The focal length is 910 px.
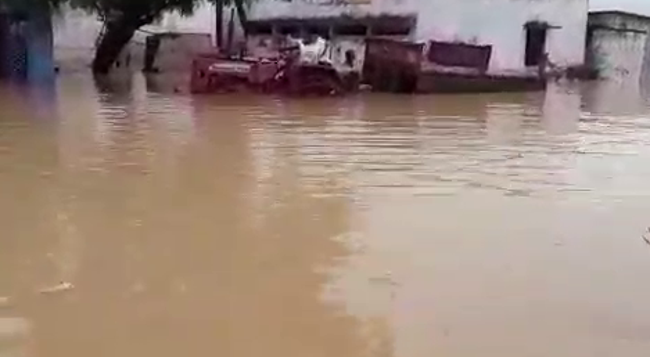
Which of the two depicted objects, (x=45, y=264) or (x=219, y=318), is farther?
(x=45, y=264)

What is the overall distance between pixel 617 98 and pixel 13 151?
1293cm

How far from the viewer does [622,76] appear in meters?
26.0

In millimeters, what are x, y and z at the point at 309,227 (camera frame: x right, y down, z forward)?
(-93, 298, 5550)

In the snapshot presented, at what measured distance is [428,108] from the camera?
14.2m

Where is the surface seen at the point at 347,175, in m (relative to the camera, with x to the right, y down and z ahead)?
(0.18, -0.03, 7.54)

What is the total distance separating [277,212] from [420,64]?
480 inches

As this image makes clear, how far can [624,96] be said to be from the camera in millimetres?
19098

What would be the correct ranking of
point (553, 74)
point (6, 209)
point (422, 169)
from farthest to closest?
point (553, 74) → point (422, 169) → point (6, 209)

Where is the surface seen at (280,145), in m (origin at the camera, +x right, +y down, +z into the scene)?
(-0.45, -0.33, 9.31)

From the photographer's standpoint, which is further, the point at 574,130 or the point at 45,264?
the point at 574,130

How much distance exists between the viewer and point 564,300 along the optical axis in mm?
4190

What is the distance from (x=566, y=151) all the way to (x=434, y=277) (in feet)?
17.1

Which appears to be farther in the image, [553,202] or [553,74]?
[553,74]

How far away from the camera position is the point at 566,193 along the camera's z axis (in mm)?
6856

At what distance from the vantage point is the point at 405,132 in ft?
35.2

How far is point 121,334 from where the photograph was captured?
361 centimetres

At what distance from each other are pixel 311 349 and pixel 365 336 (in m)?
0.25

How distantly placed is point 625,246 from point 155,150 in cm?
489

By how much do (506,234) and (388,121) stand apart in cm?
669

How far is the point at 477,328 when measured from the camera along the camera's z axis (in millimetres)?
3795

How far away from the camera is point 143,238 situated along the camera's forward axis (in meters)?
5.14

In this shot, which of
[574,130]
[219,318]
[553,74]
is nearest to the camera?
[219,318]
